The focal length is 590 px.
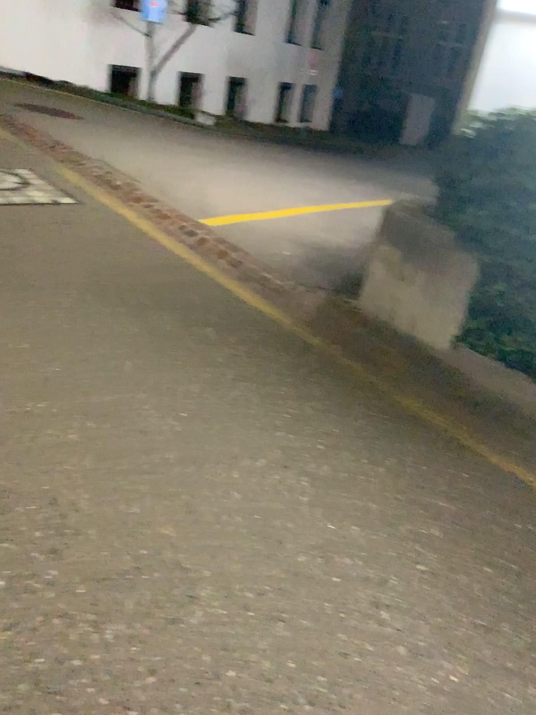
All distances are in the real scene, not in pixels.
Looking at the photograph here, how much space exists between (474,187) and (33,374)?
233 cm

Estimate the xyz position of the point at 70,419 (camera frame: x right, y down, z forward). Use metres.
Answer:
(-0.78, 0.27, 2.35)

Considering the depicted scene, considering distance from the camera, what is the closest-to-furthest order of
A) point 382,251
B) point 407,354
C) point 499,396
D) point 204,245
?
point 499,396 < point 407,354 < point 382,251 < point 204,245

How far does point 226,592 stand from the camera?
175cm

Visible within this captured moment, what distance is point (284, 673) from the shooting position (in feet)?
5.13

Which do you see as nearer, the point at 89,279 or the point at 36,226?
the point at 89,279

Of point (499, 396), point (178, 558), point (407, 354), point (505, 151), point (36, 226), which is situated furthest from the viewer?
point (36, 226)

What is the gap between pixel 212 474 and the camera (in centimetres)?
223

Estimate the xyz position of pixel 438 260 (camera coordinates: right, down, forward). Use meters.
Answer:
(0.98, -0.52, 3.41)

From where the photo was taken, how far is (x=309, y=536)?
2.03 m

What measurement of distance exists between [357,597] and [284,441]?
0.80 metres

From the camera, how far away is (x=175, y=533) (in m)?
1.92

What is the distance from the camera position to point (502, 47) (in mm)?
3404

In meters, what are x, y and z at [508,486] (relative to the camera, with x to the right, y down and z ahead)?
(1.03, 0.58, 2.54)

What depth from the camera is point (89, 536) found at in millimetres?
1833

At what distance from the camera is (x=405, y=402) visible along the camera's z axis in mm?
3033

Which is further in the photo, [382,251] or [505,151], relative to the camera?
[382,251]

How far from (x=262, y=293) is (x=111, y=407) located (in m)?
1.77

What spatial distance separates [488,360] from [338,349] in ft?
2.80

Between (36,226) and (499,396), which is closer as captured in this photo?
(499,396)

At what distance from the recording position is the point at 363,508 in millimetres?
2219

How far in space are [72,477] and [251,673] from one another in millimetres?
906

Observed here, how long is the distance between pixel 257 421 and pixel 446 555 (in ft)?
3.10
